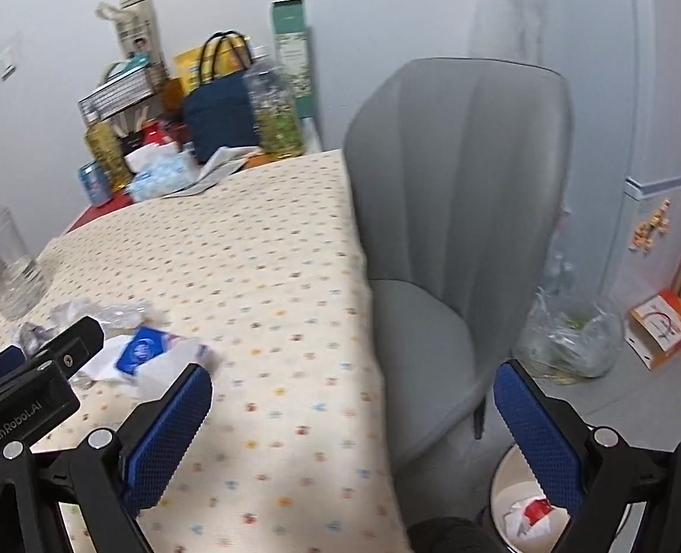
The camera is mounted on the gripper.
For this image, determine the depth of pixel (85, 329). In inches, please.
5.8 in
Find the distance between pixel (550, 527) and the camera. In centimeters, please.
49.8 cm
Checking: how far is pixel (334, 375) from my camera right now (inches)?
10.5 in
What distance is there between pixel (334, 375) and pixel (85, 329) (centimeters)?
17.9 cm
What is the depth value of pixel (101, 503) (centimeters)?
4.7 cm
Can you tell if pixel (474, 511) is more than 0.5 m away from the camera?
yes
